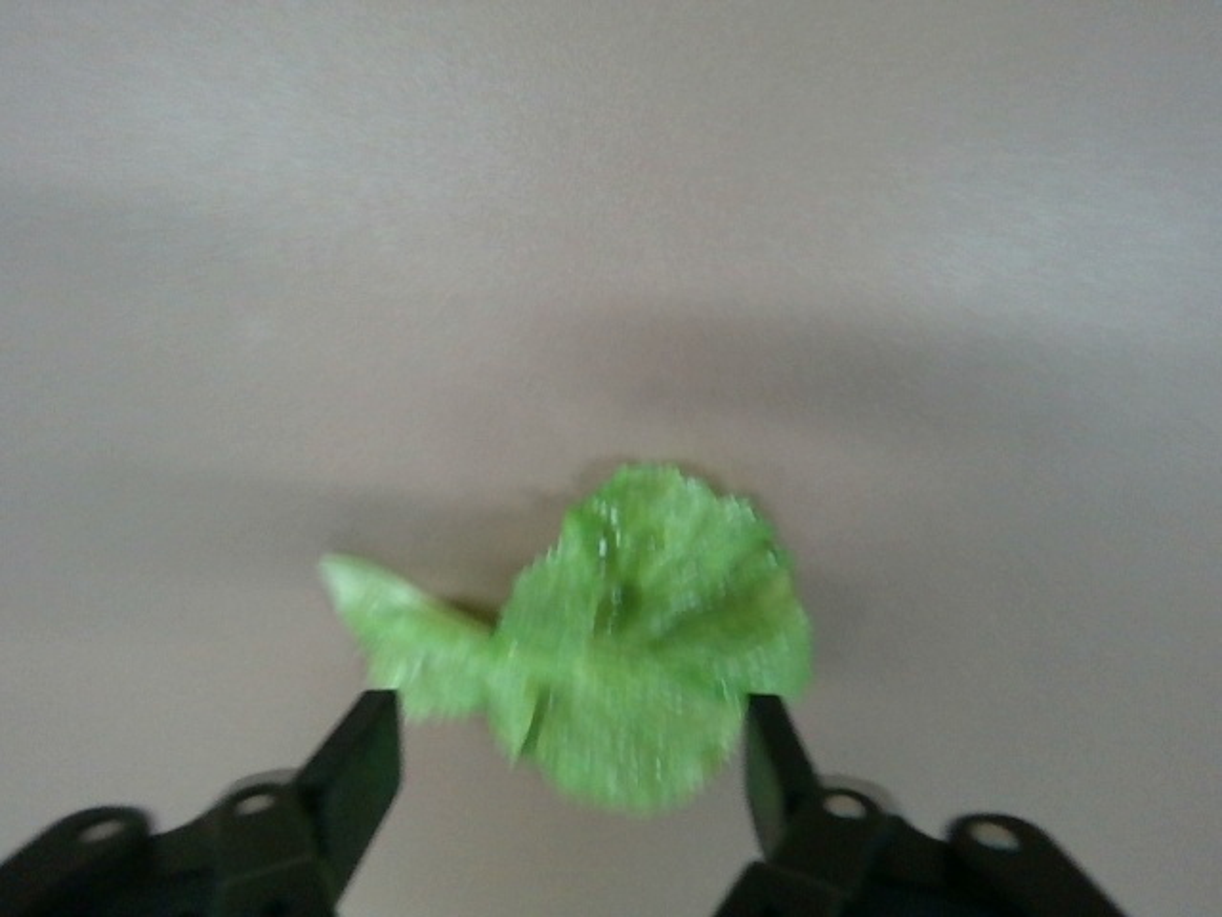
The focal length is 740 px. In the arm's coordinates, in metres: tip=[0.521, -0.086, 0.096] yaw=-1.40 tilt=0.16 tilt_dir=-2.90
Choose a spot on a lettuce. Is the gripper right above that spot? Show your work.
Lettuce: pixel (621, 640)
Spot straight below the gripper: (582, 590)
Error right in the picture ≈ 0.013 m
Error up in the picture ≈ -0.020 m
Picture right, in the arm's axes = (cos(yaw), sin(yaw)) = (cos(-1.40), sin(-1.40)) = (0.170, -0.985)
Picture up, in the arm's axes = (-sin(yaw), cos(yaw)) = (0.985, 0.170)
Move = error right * picture right + error up * picture up = 0.013 * (0.170, -0.985) + (-0.020) * (0.985, 0.170) = (-0.017, -0.016) m
Target = tip + move = (0.521, -0.086) + (-0.017, -0.016) = (0.504, -0.102) m
Length of the move = sqrt((-0.017)^2 + (-0.016)^2) = 0.023 m
Lined up (within 0.02 m)? 0.023 >= 0.02, so no
